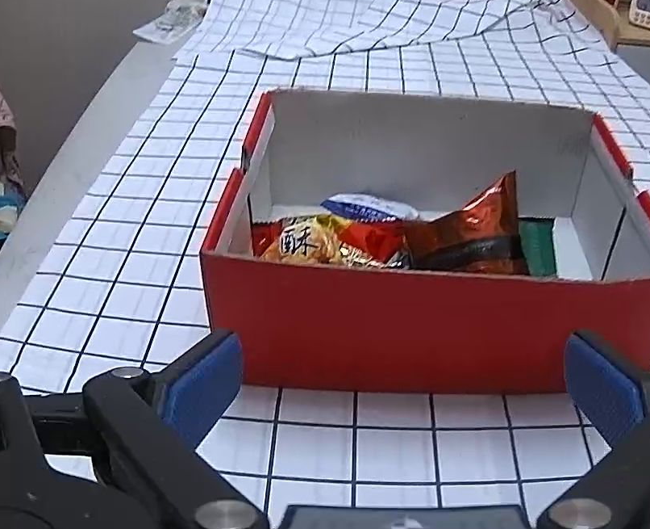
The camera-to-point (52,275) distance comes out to 45.1 centimeters.
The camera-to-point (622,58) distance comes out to 89.0 centimeters.
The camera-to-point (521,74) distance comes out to 77.6 centimeters.
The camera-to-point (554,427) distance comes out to 34.4 centimeters.
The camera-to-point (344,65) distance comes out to 78.6 centimeters.
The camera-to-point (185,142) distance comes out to 61.5 centimeters.
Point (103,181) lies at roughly 55.5 centimeters from the camera.
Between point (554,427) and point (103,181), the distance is 44.9 centimeters.
